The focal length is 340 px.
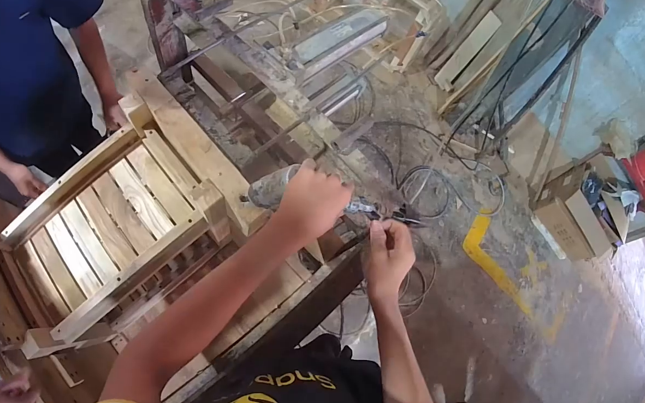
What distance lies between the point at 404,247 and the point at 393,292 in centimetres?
7.1

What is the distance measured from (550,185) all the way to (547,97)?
69.5 cm

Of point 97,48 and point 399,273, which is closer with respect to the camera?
point 399,273

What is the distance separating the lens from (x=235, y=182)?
575mm

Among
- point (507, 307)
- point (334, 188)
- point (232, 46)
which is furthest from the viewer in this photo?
point (507, 307)

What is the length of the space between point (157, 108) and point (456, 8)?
1.826m

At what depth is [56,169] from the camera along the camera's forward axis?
841mm

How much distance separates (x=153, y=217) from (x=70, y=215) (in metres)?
0.207

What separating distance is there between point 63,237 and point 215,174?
388mm

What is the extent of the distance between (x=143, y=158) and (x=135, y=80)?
0.177 metres

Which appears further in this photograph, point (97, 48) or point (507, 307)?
point (507, 307)

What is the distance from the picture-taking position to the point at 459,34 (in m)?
1.770

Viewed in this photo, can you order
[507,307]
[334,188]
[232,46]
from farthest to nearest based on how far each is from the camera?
[507,307]
[232,46]
[334,188]

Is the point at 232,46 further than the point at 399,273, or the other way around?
the point at 232,46

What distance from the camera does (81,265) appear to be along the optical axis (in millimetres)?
563

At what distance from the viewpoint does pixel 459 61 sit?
184.4 cm

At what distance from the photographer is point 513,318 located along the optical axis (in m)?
1.754

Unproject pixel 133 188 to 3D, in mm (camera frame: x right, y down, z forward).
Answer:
(-400, -26, 637)

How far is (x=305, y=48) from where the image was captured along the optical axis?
735mm

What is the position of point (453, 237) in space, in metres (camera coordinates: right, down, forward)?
(0.771, 0.206, 1.855)

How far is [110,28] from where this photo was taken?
1.750m

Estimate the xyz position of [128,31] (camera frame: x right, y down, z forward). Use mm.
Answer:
(-1257, -1151, 1758)

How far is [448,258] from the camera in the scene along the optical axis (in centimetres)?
179.6
